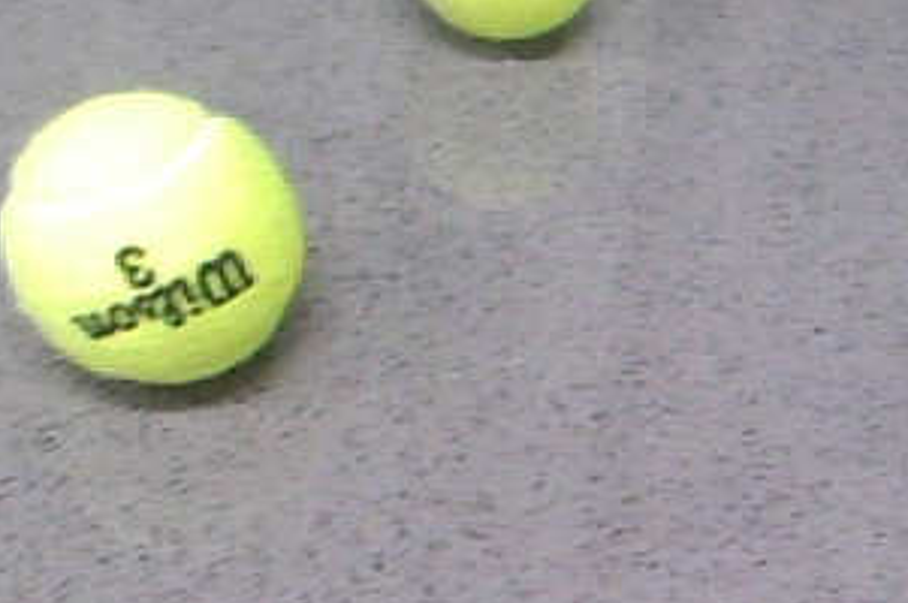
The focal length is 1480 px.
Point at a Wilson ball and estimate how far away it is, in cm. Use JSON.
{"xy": [155, 224], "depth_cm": 33.2}
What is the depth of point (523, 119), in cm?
47.0
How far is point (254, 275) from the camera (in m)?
0.348
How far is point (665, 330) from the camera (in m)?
0.406
